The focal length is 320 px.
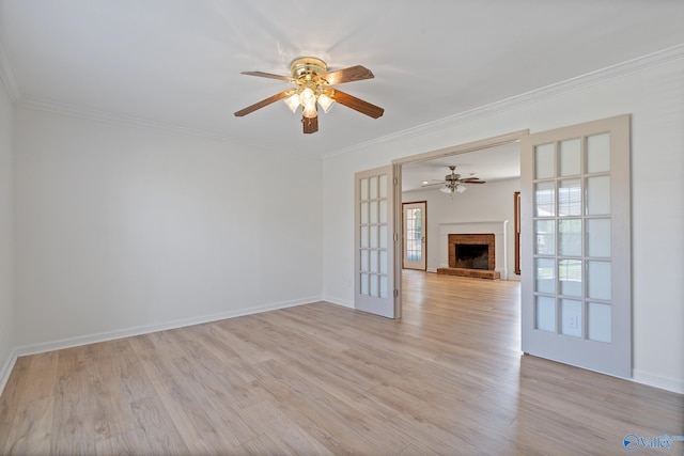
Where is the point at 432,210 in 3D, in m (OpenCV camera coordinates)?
(2.70, -0.51, 9.68)

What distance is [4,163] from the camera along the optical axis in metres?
2.69

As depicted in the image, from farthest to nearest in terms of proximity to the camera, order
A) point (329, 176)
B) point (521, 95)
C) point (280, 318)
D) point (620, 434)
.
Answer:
1. point (329, 176)
2. point (280, 318)
3. point (521, 95)
4. point (620, 434)

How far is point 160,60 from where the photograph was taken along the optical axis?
94.7 inches

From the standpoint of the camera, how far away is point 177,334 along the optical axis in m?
3.67

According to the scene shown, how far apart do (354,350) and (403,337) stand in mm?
671

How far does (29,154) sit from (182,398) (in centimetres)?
281

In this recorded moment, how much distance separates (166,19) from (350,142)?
2971 mm

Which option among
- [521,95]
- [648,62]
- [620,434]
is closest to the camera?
[620,434]

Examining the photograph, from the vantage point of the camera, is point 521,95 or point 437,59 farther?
point 521,95

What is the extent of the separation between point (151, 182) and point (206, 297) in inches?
61.9

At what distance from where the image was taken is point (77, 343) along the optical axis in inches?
131

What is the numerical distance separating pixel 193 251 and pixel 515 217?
287 inches

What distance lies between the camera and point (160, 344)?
336 centimetres

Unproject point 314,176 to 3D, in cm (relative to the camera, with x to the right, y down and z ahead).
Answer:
(-45, -85, 540)

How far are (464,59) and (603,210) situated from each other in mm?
1664

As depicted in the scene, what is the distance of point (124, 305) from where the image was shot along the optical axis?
3605 mm

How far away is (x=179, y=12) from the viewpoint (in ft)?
6.20

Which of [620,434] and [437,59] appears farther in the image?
[437,59]

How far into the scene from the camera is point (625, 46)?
2252 millimetres

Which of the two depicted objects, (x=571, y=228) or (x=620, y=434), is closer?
(x=620, y=434)

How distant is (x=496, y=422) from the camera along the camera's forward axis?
197 centimetres

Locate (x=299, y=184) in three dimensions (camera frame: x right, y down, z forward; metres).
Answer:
(-0.68, -0.70, 5.20)
